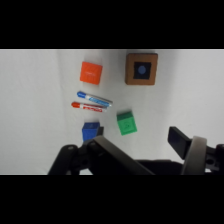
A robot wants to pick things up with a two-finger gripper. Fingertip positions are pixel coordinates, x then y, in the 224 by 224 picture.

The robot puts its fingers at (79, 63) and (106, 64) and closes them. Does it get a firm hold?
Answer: Yes

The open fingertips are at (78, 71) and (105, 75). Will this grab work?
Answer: Yes

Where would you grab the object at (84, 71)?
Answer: [[79, 70], [104, 76]]

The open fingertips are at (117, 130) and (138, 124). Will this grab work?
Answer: Yes

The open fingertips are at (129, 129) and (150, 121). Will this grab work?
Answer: No

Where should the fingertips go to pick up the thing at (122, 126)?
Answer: [[115, 125], [136, 119]]

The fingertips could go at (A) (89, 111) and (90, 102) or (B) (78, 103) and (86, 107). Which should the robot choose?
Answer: A

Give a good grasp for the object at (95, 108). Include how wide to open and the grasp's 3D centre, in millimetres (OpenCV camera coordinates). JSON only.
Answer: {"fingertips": [[89, 111], [90, 102]], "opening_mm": 36, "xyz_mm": [-81, -23, 434]}

